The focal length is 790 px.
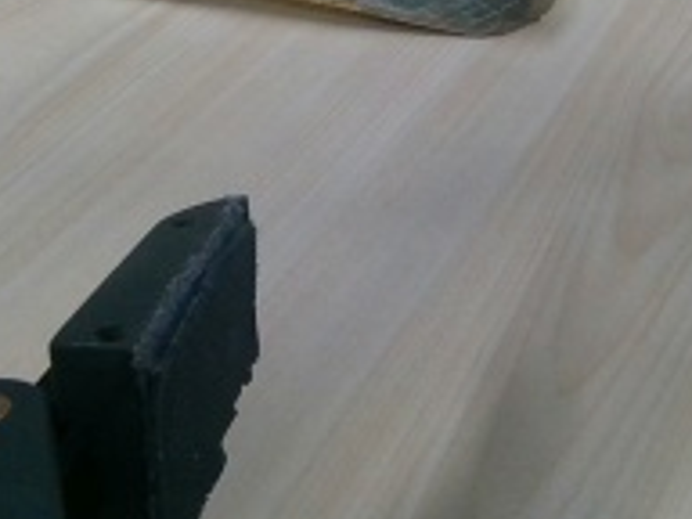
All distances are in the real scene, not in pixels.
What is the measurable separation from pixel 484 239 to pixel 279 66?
0.083 m

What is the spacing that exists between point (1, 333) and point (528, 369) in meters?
0.117

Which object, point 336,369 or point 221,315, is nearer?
point 221,315

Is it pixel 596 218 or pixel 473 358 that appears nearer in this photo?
pixel 473 358

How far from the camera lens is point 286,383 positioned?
175mm

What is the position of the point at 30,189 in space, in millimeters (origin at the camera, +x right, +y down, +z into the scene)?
(-78, -18, 205)

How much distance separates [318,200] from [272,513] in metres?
0.078

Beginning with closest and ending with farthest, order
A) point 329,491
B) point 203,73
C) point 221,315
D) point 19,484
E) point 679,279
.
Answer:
point 19,484 → point 221,315 → point 329,491 → point 679,279 → point 203,73

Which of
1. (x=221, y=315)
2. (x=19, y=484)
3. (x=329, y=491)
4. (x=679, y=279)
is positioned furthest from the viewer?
(x=679, y=279)

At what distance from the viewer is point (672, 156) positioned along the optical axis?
0.212m

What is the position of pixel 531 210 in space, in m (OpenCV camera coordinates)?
(0.049, -0.013, 0.201)

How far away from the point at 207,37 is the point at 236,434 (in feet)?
0.410

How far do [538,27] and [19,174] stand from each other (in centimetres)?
15.7

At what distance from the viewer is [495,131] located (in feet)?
0.711

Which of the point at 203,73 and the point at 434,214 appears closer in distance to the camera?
the point at 434,214

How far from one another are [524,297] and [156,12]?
14.4 centimetres

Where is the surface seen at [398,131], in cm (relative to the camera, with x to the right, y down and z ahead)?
(1.5, -3.6, 21.6)

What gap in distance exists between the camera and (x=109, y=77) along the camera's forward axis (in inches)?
8.94

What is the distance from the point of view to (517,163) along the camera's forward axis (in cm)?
21.0

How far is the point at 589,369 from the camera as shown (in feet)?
0.579

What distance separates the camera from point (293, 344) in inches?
7.11

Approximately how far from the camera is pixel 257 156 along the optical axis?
0.693ft

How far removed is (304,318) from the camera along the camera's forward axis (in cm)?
18.4
